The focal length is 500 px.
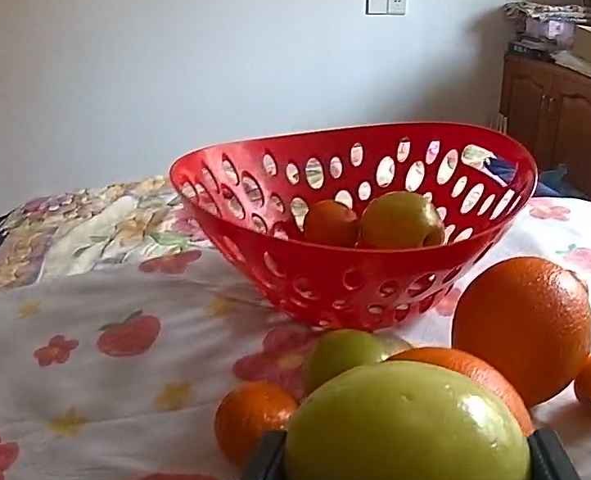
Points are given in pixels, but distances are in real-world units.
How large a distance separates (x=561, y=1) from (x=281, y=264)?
7.947 ft

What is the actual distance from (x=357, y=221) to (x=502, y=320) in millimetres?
187

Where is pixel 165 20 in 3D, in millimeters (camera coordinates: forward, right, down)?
(1836, -553, -871)

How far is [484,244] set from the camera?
0.842 ft

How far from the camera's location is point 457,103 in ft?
7.178

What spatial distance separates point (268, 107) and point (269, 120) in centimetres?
5.4

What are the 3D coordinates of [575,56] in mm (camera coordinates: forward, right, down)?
(1671, 1043, -770)

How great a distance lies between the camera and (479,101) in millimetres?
2192

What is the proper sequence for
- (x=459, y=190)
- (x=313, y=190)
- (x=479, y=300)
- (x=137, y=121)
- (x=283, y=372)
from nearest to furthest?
(x=479, y=300) < (x=283, y=372) < (x=459, y=190) < (x=313, y=190) < (x=137, y=121)

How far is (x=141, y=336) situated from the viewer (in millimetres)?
339

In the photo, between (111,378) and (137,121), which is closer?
(111,378)

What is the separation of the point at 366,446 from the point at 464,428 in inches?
0.79

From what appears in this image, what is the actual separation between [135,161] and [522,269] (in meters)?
2.041

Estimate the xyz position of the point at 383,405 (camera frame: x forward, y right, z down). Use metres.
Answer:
(0.095, 0.017, 0.033)

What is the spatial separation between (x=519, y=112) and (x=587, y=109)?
475 millimetres

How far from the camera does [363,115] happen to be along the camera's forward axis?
2.159 m

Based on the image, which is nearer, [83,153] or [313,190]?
[313,190]

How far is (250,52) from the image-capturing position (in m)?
1.957

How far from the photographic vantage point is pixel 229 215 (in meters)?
0.378

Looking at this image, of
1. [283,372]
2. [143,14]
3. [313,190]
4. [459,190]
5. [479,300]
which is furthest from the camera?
[143,14]

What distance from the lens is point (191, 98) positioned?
6.573ft

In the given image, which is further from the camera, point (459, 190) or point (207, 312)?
point (459, 190)

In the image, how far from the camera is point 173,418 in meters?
0.267
